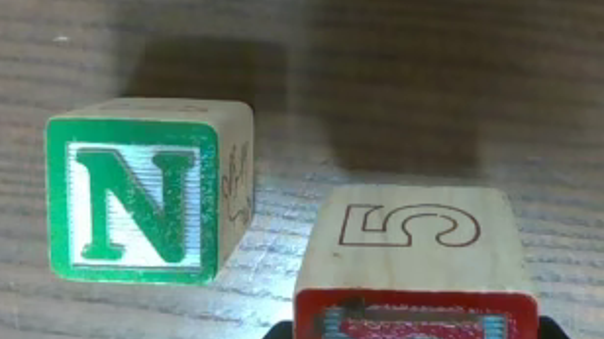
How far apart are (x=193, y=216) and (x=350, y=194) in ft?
0.093

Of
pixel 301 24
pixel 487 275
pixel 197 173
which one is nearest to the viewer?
pixel 487 275

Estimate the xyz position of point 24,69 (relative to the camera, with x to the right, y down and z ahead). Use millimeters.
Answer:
(-58, -21, 144)

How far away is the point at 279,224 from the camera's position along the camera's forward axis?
0.474ft

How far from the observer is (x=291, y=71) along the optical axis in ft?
0.448

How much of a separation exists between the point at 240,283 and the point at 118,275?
0.120 feet

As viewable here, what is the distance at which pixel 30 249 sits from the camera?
0.153 m

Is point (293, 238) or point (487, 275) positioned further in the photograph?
point (293, 238)

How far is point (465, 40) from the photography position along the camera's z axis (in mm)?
130

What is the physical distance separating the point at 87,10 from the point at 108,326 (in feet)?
0.232

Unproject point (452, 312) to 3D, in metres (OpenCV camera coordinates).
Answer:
(0.018, 0.017, 0.074)

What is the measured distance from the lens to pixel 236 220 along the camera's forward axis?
0.127m

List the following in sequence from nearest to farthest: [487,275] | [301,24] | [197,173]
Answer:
[487,275] → [197,173] → [301,24]

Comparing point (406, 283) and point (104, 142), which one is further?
point (104, 142)

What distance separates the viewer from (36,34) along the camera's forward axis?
0.142 meters

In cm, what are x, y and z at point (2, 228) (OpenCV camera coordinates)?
(-6.5, 1.3, 15.3)

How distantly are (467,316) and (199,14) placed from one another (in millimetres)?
90

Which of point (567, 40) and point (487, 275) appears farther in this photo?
point (567, 40)

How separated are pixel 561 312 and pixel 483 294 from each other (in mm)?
79

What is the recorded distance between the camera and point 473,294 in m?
0.074

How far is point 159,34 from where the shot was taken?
139mm

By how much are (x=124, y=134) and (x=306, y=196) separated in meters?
0.044

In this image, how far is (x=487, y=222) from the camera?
8.9 cm
